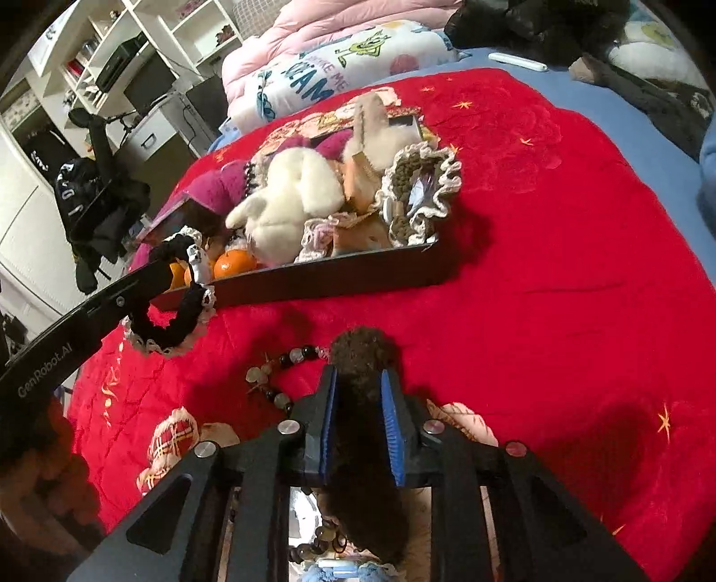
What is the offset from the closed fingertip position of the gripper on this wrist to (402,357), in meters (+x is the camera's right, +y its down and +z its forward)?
(0.024, -0.006, 0.024)

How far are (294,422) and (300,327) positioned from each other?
0.381ft

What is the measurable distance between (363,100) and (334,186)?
4.37 inches

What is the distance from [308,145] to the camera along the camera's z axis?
0.916ft

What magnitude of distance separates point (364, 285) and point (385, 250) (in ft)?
0.12

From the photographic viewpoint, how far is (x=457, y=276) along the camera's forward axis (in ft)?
0.55

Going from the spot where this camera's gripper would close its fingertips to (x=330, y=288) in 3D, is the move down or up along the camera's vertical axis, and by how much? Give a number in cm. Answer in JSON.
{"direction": "up", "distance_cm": 4.7}

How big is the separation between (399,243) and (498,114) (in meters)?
0.26

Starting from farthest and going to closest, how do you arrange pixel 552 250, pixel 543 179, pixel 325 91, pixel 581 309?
pixel 325 91, pixel 543 179, pixel 552 250, pixel 581 309

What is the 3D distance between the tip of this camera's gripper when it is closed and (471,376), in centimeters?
5.9

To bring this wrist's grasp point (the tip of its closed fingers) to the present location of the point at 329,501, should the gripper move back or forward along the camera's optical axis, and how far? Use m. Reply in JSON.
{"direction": "back", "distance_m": 0.039}

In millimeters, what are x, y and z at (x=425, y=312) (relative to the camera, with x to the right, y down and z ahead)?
(41, 5, 163)

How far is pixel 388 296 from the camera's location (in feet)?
0.59

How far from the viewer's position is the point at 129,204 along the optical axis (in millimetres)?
878

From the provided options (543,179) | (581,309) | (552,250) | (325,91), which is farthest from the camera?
(325,91)

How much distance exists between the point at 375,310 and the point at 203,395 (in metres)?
0.15

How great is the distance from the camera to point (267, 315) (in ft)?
0.69

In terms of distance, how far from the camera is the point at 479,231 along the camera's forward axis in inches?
7.04

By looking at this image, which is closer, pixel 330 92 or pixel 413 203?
pixel 413 203

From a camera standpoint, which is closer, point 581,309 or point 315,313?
point 581,309

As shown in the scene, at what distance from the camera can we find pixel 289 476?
64mm

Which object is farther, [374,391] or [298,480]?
[374,391]

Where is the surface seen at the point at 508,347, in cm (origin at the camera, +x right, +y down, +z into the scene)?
(8.1, 2.3, 13.1)

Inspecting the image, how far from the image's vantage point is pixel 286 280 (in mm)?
188

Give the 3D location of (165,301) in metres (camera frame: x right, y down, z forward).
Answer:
(-0.204, -0.002, 0.243)

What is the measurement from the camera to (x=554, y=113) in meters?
0.20

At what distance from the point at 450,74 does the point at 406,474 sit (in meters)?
0.60
